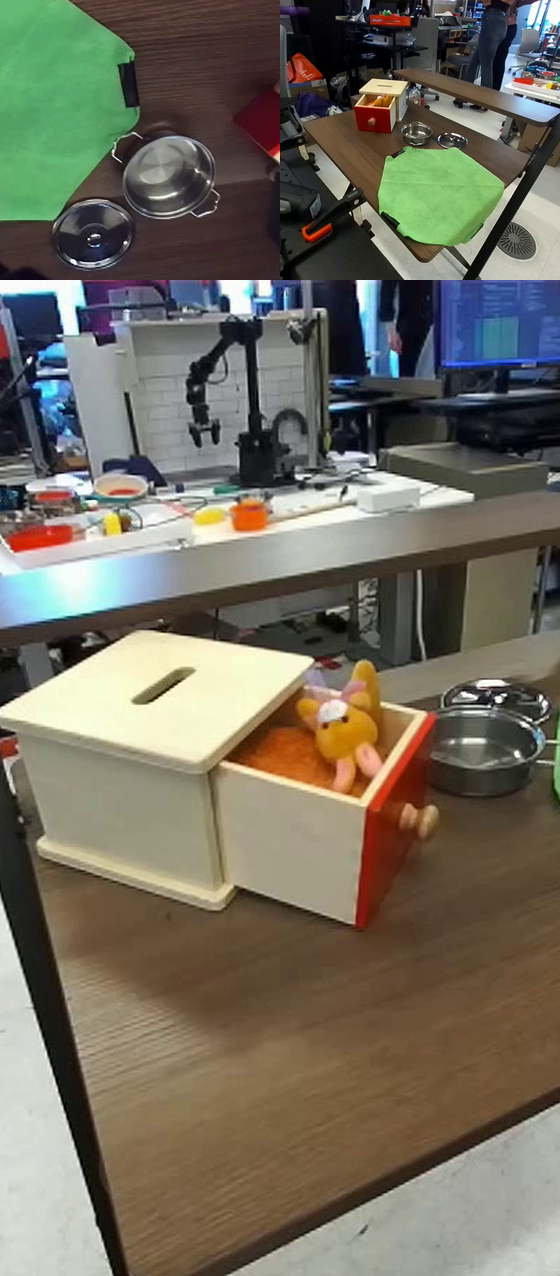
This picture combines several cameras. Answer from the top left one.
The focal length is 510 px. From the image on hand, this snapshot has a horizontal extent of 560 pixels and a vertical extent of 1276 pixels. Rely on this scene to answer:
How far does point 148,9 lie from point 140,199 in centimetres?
20.0

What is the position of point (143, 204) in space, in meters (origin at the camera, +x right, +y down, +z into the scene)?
(0.002, 0.070, 0.561)

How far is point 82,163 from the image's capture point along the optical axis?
1.755 feet

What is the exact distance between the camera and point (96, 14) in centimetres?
47.5

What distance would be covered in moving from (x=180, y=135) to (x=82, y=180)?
0.112 metres

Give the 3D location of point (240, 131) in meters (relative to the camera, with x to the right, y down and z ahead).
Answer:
(0.102, -0.010, 0.564)

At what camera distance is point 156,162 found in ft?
1.810

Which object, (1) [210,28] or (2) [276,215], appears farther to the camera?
(1) [210,28]

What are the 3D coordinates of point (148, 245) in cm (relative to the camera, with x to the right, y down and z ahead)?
(0.8, 12.2, 60.5)

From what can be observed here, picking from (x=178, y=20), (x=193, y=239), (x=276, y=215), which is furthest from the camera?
(x=193, y=239)

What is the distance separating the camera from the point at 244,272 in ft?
2.137

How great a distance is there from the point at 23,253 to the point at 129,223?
12.6cm

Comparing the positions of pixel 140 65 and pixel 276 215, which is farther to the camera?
pixel 140 65

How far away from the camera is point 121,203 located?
57.1 centimetres

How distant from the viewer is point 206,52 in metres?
0.517

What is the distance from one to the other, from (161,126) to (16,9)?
191 millimetres

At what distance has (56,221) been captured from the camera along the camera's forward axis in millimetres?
561

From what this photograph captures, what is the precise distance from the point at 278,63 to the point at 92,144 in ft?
0.658

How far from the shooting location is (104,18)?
18.82 inches

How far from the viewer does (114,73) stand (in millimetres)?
499

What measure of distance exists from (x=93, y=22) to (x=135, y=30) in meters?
0.042

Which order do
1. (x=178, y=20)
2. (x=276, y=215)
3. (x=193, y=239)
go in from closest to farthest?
(x=276, y=215), (x=178, y=20), (x=193, y=239)
